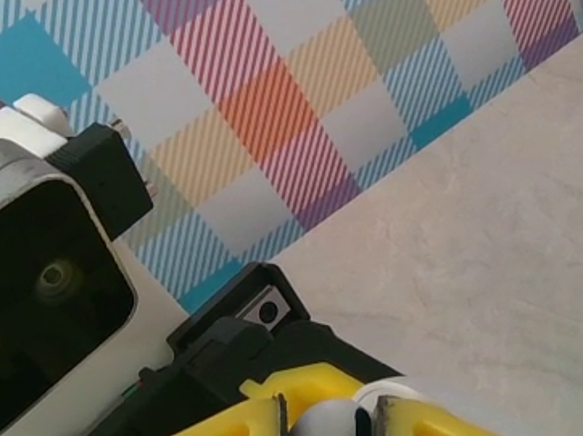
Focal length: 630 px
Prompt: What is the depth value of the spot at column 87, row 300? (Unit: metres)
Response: Roughly 0.14 m from the viewpoint.

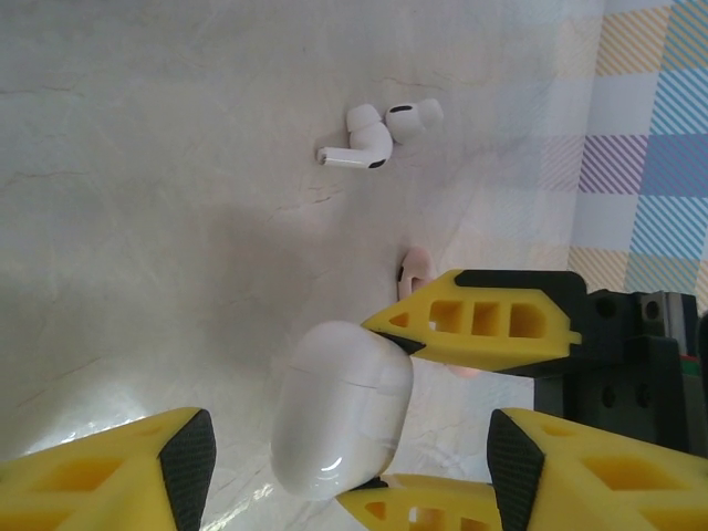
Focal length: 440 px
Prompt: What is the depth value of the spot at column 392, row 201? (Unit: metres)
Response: Roughly 0.20 m from the viewpoint.

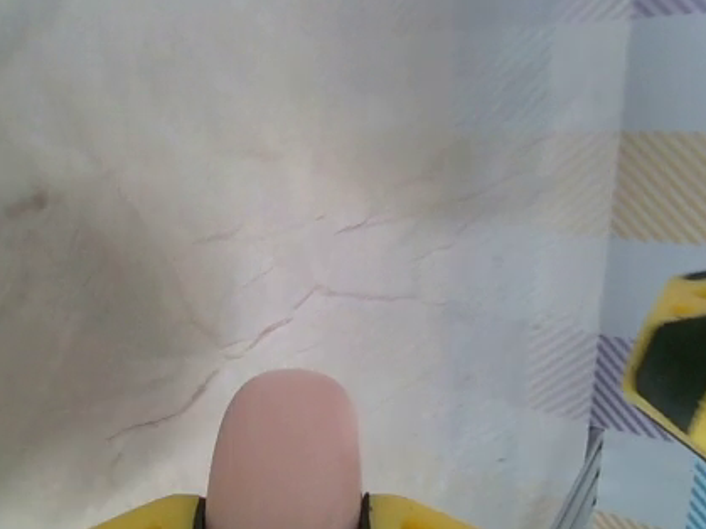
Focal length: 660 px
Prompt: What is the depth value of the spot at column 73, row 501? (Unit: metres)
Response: Roughly 0.11 m from the viewpoint.

